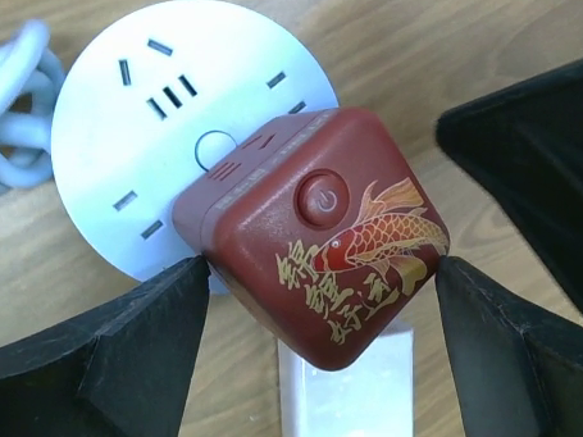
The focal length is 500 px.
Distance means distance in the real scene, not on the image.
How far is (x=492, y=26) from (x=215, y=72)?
0.481 ft

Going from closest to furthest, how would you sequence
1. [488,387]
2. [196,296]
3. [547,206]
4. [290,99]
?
[488,387], [547,206], [196,296], [290,99]

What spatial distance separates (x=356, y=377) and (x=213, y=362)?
6.1 centimetres

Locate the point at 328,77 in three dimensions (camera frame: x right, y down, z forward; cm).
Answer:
(1.6, -6.1, 21.5)

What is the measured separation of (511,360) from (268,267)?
5.9 centimetres

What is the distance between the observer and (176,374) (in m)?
0.126

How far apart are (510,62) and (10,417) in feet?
0.810

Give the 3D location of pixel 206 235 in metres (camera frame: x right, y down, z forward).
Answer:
(-0.021, 0.004, 0.127)

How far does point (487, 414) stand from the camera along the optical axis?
10.0 centimetres

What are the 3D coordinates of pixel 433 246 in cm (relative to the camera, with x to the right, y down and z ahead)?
(4.0, 0.8, 13.7)

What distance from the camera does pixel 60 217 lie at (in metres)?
0.195

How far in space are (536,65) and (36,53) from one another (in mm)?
220

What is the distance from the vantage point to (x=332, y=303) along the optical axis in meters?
0.128

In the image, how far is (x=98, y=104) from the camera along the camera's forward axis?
156mm

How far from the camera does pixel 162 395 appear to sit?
0.383 feet

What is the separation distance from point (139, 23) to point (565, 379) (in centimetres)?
14.8

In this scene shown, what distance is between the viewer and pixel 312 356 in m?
0.131

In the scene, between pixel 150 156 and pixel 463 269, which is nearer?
pixel 463 269

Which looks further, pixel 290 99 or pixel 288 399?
pixel 288 399

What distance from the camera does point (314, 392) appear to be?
0.200 m

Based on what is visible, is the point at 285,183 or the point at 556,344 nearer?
the point at 556,344

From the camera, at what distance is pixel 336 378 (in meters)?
0.202

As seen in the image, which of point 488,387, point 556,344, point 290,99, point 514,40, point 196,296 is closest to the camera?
point 556,344
